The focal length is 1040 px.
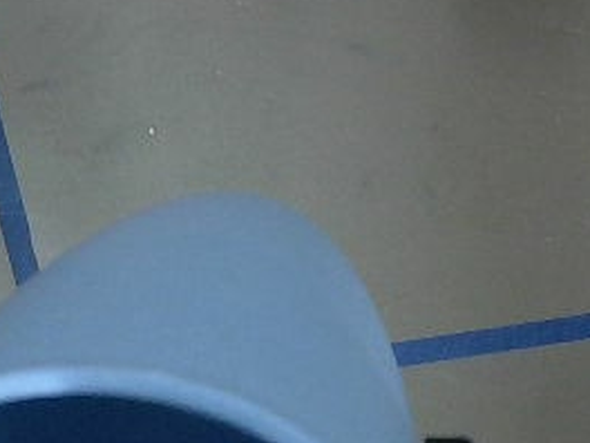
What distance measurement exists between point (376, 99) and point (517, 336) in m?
0.100

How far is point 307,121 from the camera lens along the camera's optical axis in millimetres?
348

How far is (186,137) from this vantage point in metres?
0.351

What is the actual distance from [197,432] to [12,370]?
89 mm

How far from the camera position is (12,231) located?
1.197 ft

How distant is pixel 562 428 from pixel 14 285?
203 mm

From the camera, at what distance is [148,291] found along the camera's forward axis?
158mm

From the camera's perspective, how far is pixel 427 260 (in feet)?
1.190

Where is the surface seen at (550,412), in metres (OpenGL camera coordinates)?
(0.093, -0.069, -0.381)

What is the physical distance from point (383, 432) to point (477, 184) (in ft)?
0.725

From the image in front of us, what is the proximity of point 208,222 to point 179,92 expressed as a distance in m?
0.105

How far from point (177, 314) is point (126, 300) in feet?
0.034

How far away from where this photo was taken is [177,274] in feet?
0.572

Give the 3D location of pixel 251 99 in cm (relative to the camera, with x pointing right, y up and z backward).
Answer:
(-1.5, 4.1, -34.6)

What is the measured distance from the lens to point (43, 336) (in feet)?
0.445

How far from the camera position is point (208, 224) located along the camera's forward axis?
0.246m

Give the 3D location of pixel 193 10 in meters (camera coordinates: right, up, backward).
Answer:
(-0.033, 0.069, -0.336)

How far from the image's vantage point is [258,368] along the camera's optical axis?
134 millimetres
